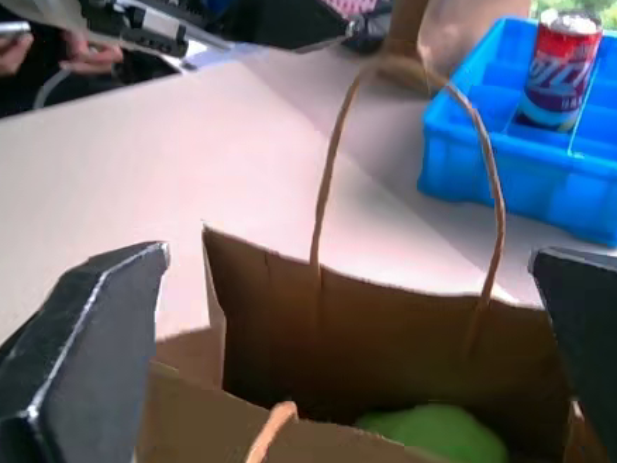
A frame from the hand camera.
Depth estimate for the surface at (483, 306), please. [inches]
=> 9.7 inches or so.
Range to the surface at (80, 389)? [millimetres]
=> I'd say 66 millimetres.
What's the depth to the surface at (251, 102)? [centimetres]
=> It's 70.7 centimetres away.
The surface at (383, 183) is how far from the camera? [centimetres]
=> Looks like 55.5 centimetres.
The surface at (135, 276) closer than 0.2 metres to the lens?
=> Yes
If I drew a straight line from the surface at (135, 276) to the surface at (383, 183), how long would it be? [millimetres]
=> Around 482 millimetres, point to point.
